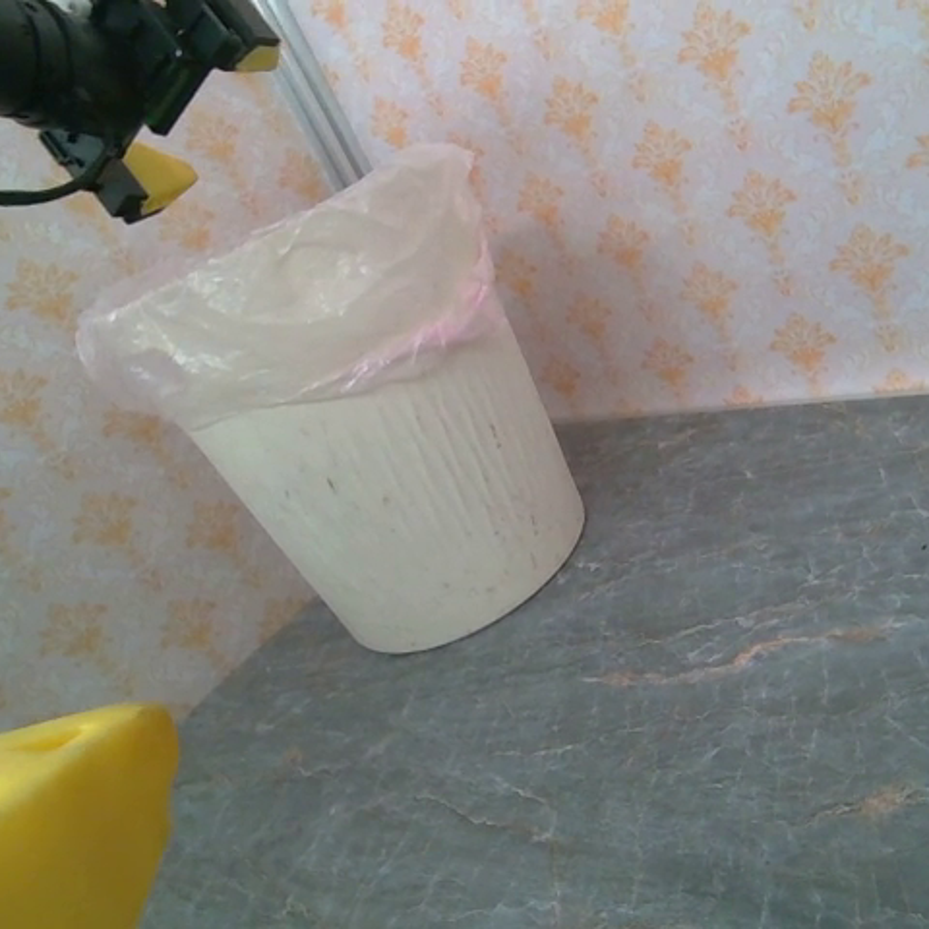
<question>If I wanted my jaws lined up with the bin at (417, 506), how far would I slide sideways in centimetres? Tell me briefly.</question>
<answer>For the bin at (417, 506): 9.2 centimeters left.</answer>
<question>90 centimeters forward along the gripper axis — would that still leave it short of the bin at (417, 506)? Answer yes or no.</question>
<answer>no</answer>
